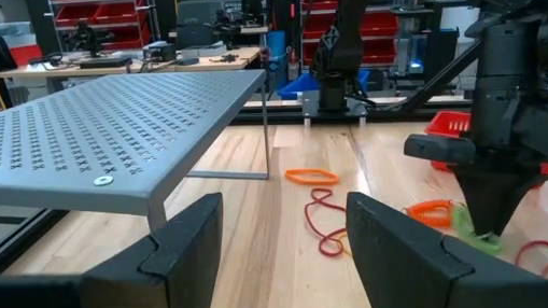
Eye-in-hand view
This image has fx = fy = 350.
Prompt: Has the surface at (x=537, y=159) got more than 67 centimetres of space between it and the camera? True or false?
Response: false

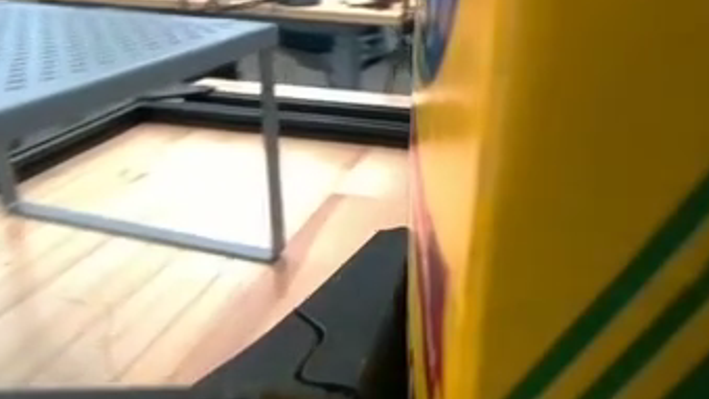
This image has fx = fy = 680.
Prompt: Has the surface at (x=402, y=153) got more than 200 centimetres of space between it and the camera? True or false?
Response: false

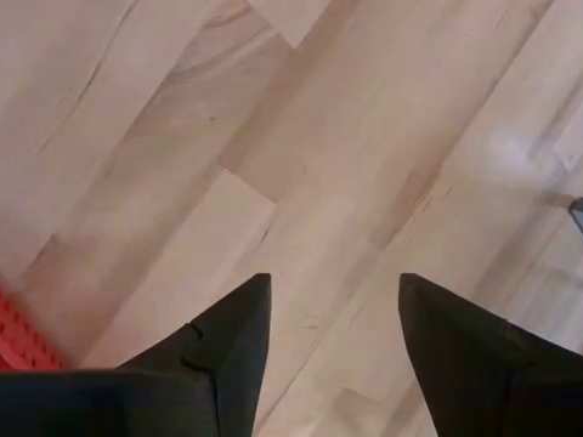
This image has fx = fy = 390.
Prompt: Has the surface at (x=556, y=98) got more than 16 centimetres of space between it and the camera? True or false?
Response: true

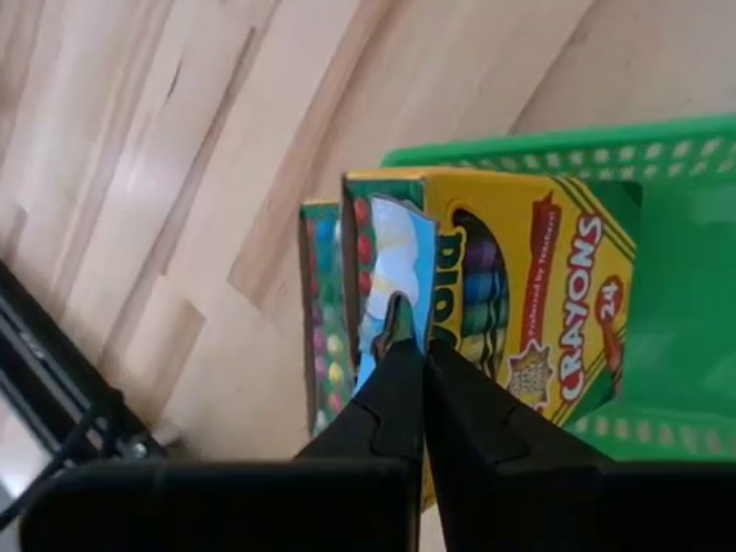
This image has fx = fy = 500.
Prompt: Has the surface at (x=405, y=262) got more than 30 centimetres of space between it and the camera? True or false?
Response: false

